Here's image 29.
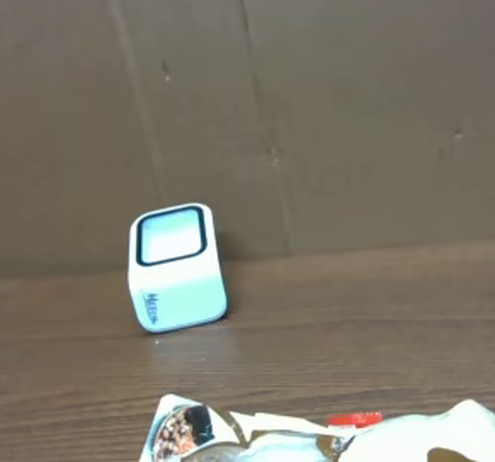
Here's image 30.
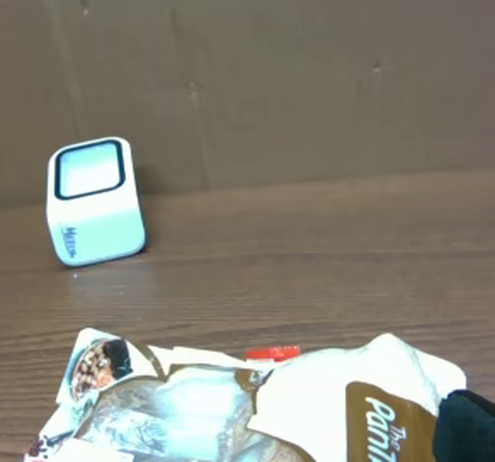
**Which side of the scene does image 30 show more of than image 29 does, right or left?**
right

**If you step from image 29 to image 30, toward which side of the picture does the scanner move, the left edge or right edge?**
left edge

